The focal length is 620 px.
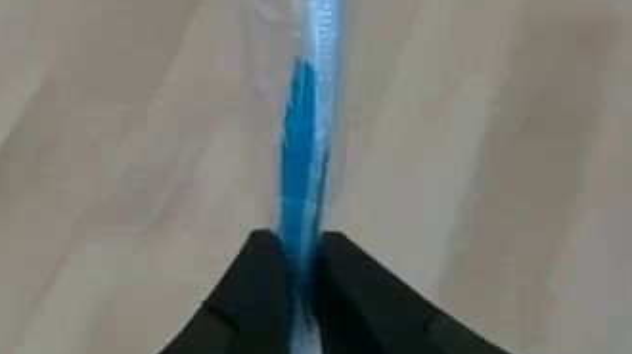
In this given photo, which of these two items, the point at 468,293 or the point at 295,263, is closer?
the point at 295,263

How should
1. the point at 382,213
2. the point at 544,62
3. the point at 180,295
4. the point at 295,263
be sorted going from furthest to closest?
the point at 544,62 → the point at 382,213 → the point at 180,295 → the point at 295,263

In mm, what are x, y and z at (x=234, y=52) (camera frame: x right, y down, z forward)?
(-36, -55, 268)

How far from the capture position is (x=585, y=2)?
1.007 ft

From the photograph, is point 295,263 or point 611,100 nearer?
point 295,263

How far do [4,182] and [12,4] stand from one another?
8.1 cm

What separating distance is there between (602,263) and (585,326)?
1.09 inches

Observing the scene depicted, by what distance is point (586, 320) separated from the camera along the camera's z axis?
264 mm

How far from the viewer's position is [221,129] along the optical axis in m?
0.26

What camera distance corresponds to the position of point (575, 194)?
27.8 centimetres

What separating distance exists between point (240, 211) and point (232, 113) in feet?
0.14

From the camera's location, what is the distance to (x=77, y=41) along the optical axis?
0.842ft

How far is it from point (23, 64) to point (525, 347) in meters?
0.23

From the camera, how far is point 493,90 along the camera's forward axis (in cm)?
28.5

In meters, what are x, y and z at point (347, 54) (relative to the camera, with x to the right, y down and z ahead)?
(0.013, -0.055, 0.278)

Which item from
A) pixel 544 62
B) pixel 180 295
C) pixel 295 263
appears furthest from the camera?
pixel 544 62

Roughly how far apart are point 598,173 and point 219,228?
166 mm

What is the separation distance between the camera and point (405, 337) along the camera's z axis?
71 mm

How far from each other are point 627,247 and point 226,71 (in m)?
0.18

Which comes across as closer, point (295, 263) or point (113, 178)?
point (295, 263)

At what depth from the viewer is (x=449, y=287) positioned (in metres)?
0.26

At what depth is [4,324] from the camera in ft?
0.73

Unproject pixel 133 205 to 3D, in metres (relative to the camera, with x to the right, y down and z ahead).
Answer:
(-0.074, 0.011, 0.243)
